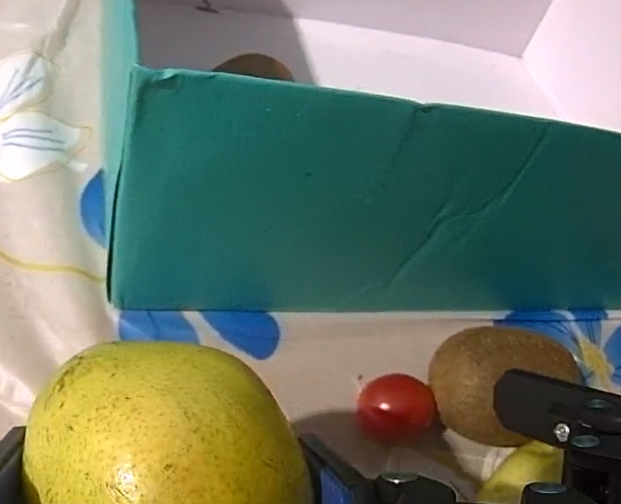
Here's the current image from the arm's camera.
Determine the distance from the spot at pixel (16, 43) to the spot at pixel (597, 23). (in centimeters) 33.5
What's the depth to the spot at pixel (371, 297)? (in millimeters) 263
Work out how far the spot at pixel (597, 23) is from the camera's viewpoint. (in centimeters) 37.4
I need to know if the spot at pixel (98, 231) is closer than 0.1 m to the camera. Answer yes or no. No
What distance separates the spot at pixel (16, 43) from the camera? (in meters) 0.312
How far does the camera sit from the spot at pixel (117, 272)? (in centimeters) 22.3
